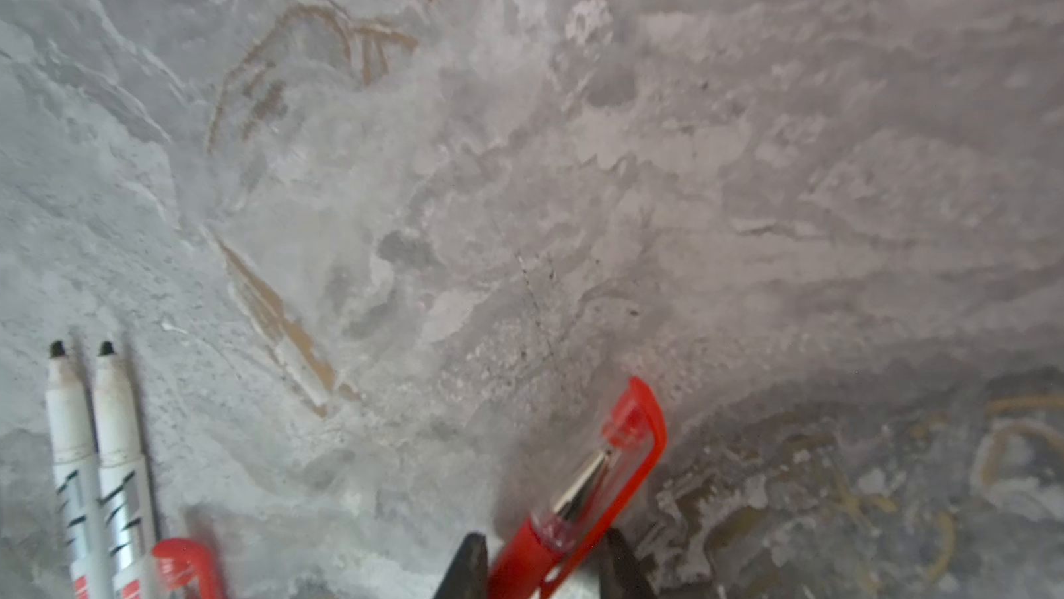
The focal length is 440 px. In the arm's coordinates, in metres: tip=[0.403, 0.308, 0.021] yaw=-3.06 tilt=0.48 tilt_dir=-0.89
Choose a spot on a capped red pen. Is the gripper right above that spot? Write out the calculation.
Capped red pen: at (555, 547)
Where the gripper would land: (549, 558)
Offset right in the picture ≈ 0.001 m
Offset up in the picture ≈ 0.003 m
Picture right, in the arm's axes = (cos(yaw), sin(yaw)) = (cos(-3.06), sin(-3.06)) = (-0.997, -0.082)
Picture up, in the arm's axes = (-sin(yaw), cos(yaw)) = (0.082, -0.997)
Move = offset right * picture right + offset up * picture up = 0.001 * (-0.997, -0.082) + 0.003 * (0.082, -0.997) = (-0.001, -0.003) m
Target = tip + move = (0.403, 0.308) + (-0.001, -0.003) = (0.402, 0.305) m
Distance to move = sqrt((-0.001)^2 + (-0.003)^2) = 0.003 m
Lined up (within 0.02 m)? 0.003 < 0.02, so yes
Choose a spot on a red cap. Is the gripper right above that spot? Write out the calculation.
Red cap: at (630, 436)
Where the gripper would land: (549, 558)
Offset right in the picture ≈ 0.016 m
Offset up in the picture ≈ 0.026 m
Picture right, in the arm's axes = (cos(yaw), sin(yaw)) = (cos(-3.06), sin(-3.06)) = (-0.997, -0.082)
Picture up, in the arm's axes = (-sin(yaw), cos(yaw)) = (0.082, -0.997)
Move = offset right * picture right + offset up * picture up = 0.016 * (-0.997, -0.082) + 0.026 * (0.082, -0.997) = (-0.014, -0.027) m
Target = tip + move = (0.403, 0.308) + (-0.014, -0.027) = (0.389, 0.281) m
Distance to move = sqrt((-0.014)^2 + (-0.027)^2) = 0.030 m
Lined up (within 0.02 m)? 0.030 >= 0.02, so no
